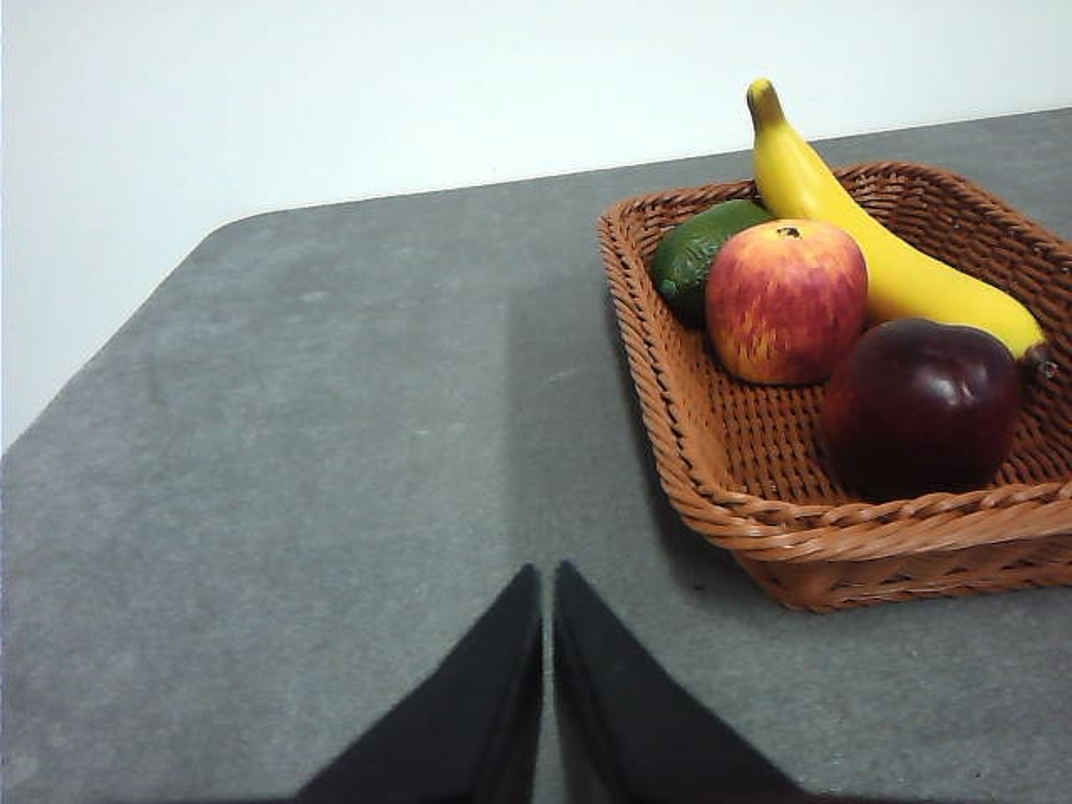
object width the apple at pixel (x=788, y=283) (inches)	2.6
